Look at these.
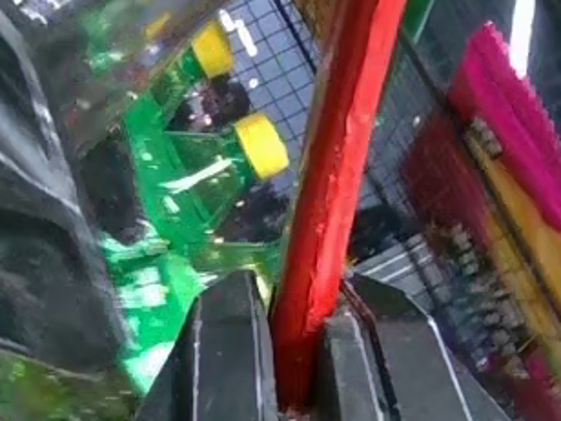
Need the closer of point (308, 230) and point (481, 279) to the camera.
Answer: point (308, 230)
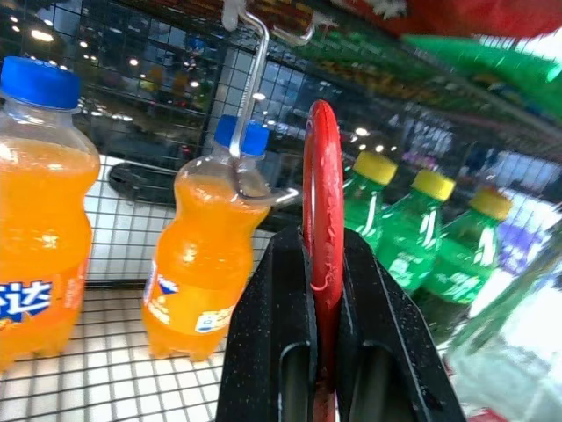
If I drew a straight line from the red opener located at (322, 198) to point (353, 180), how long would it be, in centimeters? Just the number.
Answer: 20.5
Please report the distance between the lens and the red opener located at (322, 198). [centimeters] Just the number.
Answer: 6.3
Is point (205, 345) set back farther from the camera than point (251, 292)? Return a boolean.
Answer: true
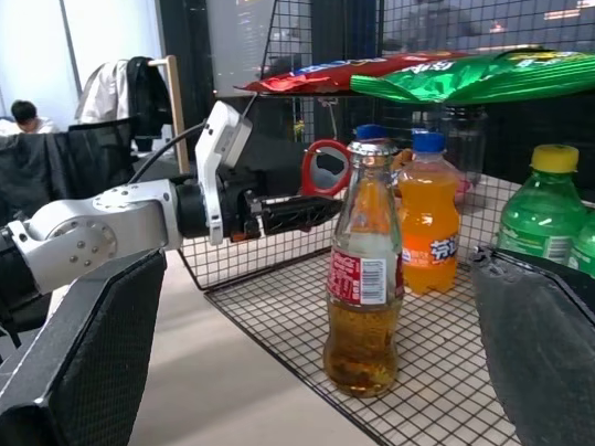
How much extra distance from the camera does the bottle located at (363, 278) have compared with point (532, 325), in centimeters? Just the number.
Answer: 21.6
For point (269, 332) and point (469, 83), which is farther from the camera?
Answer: point (269, 332)
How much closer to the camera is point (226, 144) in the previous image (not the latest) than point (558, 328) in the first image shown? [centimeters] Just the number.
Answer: 4.3
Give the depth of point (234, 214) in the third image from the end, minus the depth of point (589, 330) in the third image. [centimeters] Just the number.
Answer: 25.9
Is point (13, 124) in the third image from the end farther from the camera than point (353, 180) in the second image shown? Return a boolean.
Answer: false
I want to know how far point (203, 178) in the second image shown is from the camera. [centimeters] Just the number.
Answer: 20.0
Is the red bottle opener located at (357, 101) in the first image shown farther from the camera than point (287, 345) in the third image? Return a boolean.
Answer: false
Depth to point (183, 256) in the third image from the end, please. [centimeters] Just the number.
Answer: 29.6
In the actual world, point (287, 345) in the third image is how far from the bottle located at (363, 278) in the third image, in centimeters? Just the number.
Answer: 12.0
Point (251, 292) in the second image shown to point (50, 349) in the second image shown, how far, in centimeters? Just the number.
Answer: 21.1
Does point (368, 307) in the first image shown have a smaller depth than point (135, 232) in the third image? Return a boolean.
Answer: true
